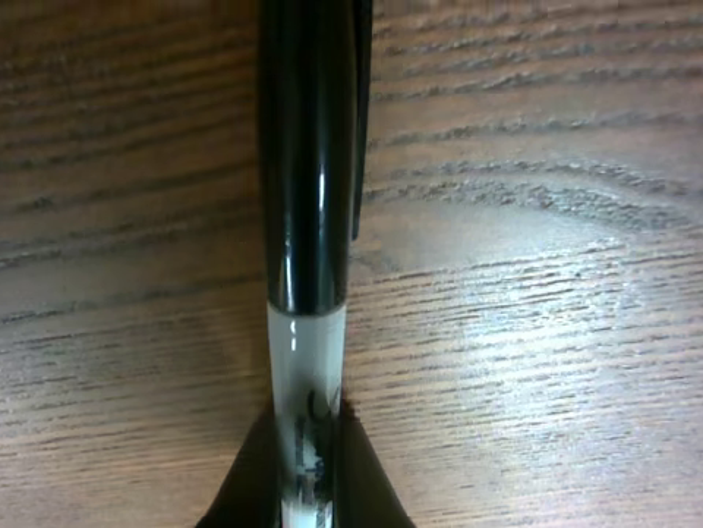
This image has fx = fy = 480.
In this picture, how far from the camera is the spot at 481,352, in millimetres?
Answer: 91 millimetres
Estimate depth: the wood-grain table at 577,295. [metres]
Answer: 0.086 metres
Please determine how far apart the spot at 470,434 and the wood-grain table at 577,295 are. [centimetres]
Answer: 3.6 centimetres
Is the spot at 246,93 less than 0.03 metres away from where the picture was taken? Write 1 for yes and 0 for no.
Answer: 0
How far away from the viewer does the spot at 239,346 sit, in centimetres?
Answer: 8.6 centimetres
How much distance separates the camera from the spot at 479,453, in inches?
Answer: 4.1 inches
